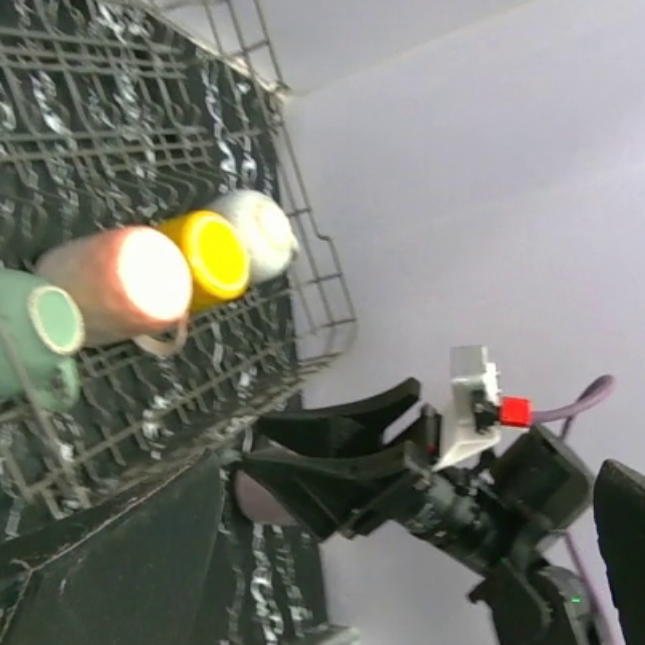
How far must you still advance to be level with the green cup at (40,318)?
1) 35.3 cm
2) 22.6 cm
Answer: 2
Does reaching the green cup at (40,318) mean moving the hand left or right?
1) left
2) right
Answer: 1
